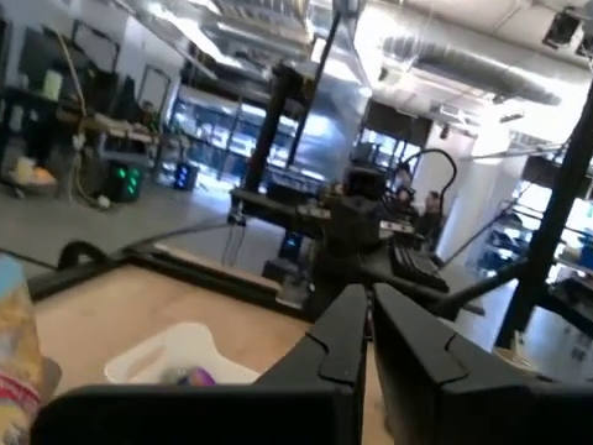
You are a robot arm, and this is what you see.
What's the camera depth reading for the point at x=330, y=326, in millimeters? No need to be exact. 78 mm
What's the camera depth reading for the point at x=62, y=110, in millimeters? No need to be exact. 4264 mm
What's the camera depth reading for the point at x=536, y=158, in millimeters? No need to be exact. 4989 mm
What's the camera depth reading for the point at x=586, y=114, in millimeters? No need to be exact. 672 mm
